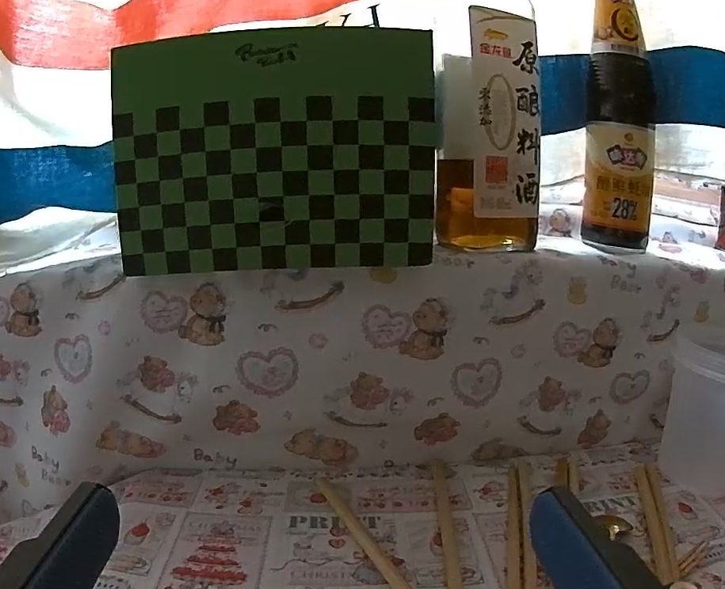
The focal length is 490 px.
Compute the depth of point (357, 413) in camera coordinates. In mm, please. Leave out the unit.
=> 300
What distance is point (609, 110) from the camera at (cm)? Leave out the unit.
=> 32.6
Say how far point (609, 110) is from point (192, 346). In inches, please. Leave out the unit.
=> 13.7
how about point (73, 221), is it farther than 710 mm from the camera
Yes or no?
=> No
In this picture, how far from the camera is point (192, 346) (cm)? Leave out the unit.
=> 27.9
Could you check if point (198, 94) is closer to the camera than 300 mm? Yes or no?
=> Yes
